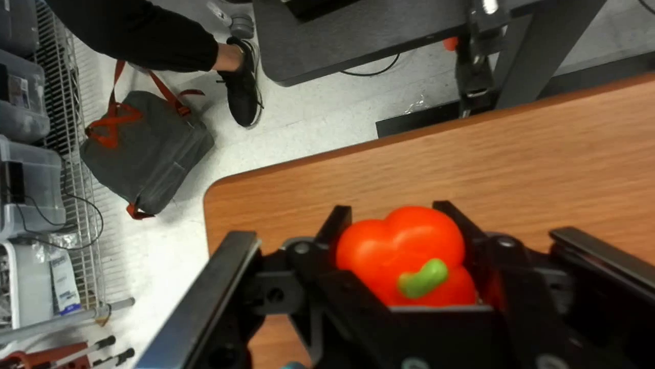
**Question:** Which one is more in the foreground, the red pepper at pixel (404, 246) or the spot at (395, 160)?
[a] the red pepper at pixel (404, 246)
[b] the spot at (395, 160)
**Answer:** a

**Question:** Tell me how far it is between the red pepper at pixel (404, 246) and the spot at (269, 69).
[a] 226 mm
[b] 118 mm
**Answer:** a

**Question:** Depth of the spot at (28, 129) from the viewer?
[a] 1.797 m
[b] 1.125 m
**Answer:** b

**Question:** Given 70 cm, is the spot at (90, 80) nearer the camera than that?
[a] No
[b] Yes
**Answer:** a

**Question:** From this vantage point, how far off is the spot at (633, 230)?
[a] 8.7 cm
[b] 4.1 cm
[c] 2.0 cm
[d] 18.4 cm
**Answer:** d

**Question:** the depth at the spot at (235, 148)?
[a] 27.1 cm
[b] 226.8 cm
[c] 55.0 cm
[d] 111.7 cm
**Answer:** d

